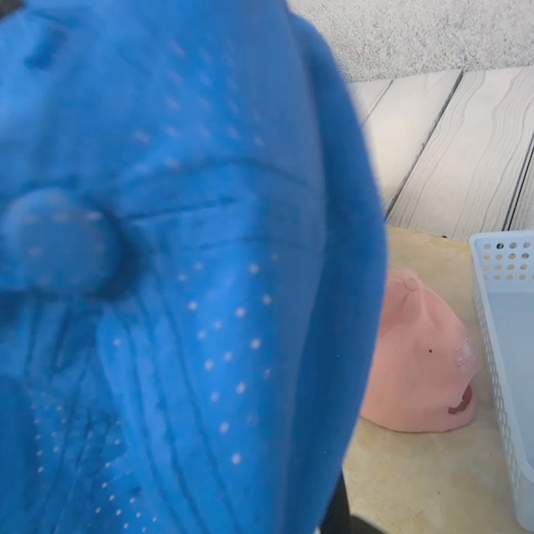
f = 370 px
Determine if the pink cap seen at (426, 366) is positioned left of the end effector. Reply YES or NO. NO
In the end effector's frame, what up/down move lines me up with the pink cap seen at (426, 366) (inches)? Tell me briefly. Move 5.7 inches down.
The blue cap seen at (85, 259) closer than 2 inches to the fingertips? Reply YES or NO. NO
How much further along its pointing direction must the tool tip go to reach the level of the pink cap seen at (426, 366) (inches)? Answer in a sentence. The approach-axis offset between the TCP and the pink cap seen at (426, 366) is 8.8 inches.
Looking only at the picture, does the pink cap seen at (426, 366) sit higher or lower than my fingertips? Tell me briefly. The pink cap seen at (426, 366) is higher in the picture.
